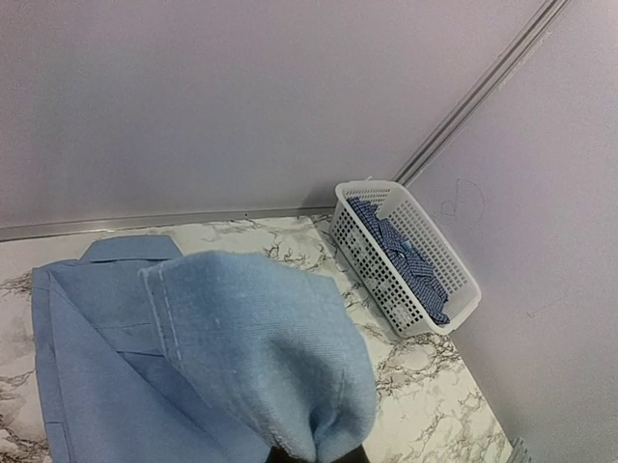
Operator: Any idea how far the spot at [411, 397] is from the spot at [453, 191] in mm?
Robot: Close to 470 mm.
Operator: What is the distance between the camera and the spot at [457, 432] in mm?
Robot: That's 513 mm.
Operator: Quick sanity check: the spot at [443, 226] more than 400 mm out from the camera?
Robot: Yes.
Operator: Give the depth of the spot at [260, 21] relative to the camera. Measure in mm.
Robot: I'd say 316 mm.
